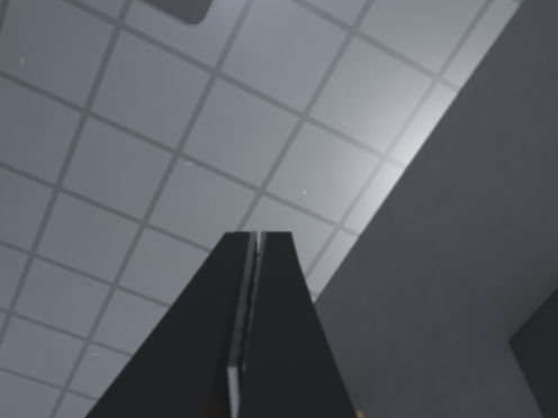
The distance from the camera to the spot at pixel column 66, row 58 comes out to 334 mm.
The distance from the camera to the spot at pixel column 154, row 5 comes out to 310 mm.
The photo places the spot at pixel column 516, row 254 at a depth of 1480 mm.
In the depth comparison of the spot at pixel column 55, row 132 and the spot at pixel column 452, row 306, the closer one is the spot at pixel column 55, row 132.
